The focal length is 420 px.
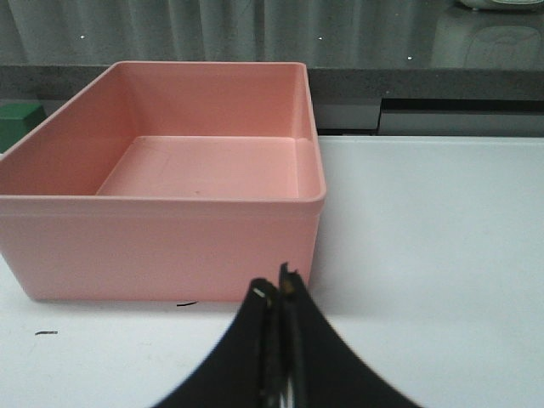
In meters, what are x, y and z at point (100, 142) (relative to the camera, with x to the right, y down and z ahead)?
(-0.189, -0.058, 0.472)

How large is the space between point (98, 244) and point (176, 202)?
6.9cm

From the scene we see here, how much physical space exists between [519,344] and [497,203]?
190 mm

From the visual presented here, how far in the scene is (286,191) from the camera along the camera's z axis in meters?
0.462

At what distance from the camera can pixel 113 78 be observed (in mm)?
511

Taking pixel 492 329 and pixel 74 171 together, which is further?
pixel 74 171

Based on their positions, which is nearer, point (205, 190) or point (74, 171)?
point (74, 171)

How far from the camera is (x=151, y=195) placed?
0.455m

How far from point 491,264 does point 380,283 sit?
10.3cm

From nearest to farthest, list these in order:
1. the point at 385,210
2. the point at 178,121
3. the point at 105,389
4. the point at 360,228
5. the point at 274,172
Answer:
the point at 105,389 < the point at 360,228 < the point at 385,210 < the point at 274,172 < the point at 178,121

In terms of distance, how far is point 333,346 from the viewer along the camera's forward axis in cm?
7.8

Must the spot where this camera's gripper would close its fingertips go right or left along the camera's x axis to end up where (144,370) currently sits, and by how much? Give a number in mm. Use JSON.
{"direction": "left", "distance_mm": 85}

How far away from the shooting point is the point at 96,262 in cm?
30.1

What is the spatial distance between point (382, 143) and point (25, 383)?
0.470 meters

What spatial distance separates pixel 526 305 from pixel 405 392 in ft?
0.441

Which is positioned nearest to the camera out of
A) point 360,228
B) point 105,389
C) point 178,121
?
point 105,389

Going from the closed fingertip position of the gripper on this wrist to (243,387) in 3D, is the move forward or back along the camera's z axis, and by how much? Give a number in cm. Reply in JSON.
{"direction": "back", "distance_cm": 5.0}

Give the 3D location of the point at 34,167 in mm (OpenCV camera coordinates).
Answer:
(-195, -22, 351)

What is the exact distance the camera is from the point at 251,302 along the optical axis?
0.096 m

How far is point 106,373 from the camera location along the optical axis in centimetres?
27.7

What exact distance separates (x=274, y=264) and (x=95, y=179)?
0.848 ft

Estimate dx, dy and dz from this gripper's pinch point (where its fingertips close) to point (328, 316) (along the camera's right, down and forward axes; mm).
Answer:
(42, 61, 201)

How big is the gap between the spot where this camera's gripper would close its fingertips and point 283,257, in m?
0.179

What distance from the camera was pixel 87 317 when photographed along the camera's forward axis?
1.042ft

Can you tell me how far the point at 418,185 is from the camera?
0.477 m

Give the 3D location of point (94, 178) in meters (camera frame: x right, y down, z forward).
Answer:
(-0.189, -0.017, 0.456)

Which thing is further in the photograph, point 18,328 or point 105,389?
point 18,328
